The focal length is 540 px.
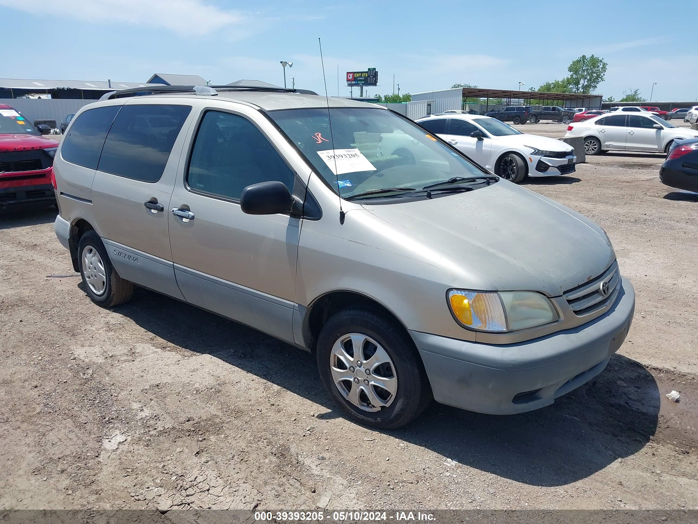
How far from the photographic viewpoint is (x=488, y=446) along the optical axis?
10.1 feet

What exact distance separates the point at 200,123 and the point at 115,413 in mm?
2053

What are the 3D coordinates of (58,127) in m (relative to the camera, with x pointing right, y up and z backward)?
(-22.92, 10.63, -42.75)

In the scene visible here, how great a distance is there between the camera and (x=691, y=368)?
3.91m

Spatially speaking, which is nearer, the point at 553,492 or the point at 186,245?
the point at 553,492

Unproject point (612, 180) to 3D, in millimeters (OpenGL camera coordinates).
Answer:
(6420, 1986, -13195)

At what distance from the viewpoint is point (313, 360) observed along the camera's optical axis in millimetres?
4137

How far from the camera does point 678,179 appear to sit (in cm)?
1006

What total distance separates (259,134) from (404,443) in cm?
211

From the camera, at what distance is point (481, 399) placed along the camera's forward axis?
273 centimetres

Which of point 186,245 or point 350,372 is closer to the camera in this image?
point 350,372

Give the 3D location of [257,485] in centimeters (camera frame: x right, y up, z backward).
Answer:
(-47, -114, -277)

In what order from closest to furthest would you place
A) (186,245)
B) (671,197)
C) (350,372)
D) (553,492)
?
1. (553,492)
2. (350,372)
3. (186,245)
4. (671,197)

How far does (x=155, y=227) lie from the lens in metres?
4.08

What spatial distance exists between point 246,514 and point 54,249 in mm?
6099

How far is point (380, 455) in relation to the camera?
2980mm

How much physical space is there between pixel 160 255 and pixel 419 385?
2314 millimetres

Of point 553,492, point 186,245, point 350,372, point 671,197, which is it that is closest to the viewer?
point 553,492

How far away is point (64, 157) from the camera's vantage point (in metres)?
5.16

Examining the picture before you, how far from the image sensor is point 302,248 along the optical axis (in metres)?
3.21

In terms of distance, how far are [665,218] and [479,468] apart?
7625 mm

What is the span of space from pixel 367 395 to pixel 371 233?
953 millimetres
